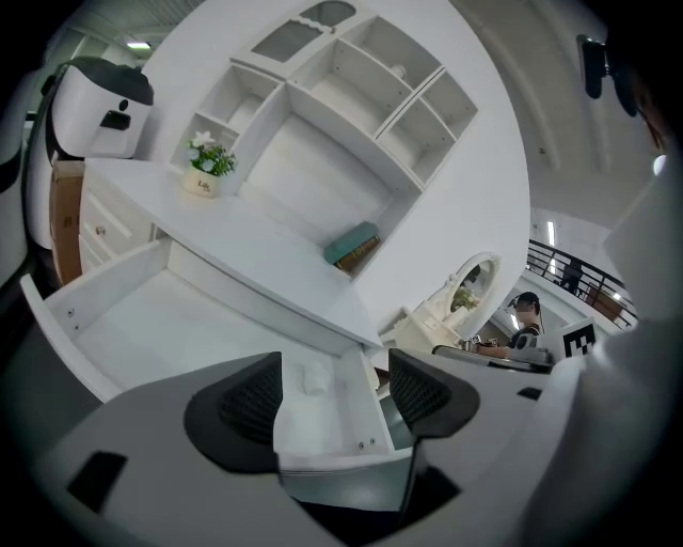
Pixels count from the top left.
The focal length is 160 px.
Question: Work out how far the point located at x=208, y=165 is from the surface at x=379, y=286. A rough figure will do.
Answer: 40 inches

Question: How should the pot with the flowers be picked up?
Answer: Gently by the pot, kept upright

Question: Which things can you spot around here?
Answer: A white desk with shelves and an open drawer, a pot of flowers, books, an oval mirror and a person in a cap.

Question: Is the surface at x=379, y=286 nearer to the point the photo was taken from than the point located at x=208, y=165? Reply YES or NO.
Answer: NO

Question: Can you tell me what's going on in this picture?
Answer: A gripper is reaching over an open drawer of a white desk with shelves, while a person works in the background.

Question: Tell me if the surface at x=460, y=233 is farther away than the surface at x=320, y=349. Reply YES or NO.
Answer: YES

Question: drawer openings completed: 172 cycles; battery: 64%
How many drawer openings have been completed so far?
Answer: 172 cycles

